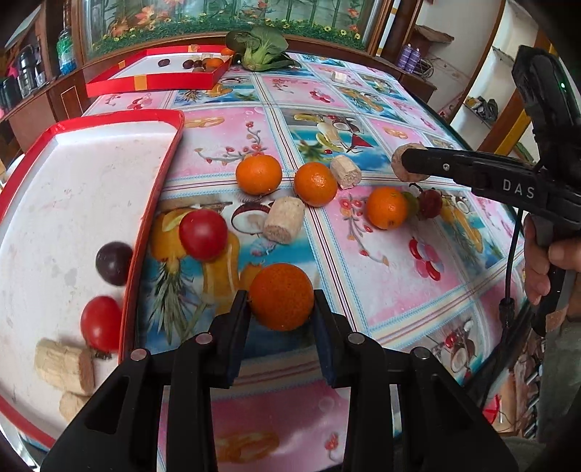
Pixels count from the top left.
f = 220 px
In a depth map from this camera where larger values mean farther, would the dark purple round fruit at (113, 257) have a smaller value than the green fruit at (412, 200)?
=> yes
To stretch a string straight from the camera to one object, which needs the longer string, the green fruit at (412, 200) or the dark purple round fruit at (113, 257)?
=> the green fruit
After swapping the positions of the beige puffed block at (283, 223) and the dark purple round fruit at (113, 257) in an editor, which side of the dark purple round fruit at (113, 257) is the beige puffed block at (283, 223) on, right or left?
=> left
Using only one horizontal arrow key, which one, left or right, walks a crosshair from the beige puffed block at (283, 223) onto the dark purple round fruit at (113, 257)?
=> left
